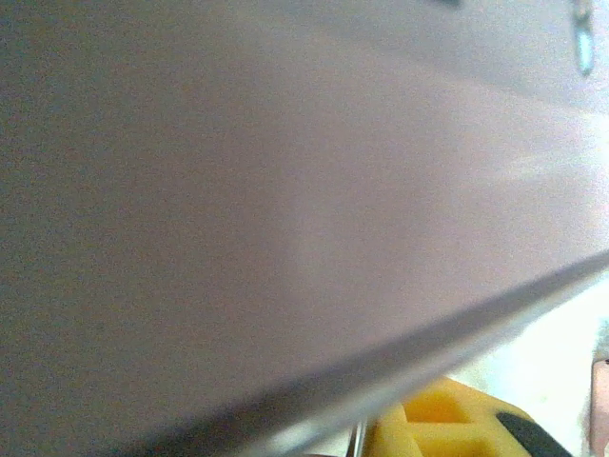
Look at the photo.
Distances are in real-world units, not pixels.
From the spot at (570, 392), how far is the spot at (481, 414)? -> 27.6 cm
Please report the distance between the lens and the spot at (508, 353). -> 20.7 cm
The spot at (565, 305) and the spot at (508, 353): distance? -> 9.2 cm
Would the spot at (481, 414) be farther from the viewpoint than the spot at (561, 428)? -> No
Find the real distance, not the image one, between the spot at (561, 428) and the spot at (534, 442). -> 26.9 cm
When you look at this picture and think about how far things are from the camera, which would you say is nearer, the spot at (570, 392) or the spot at (436, 421)? -> The spot at (436, 421)
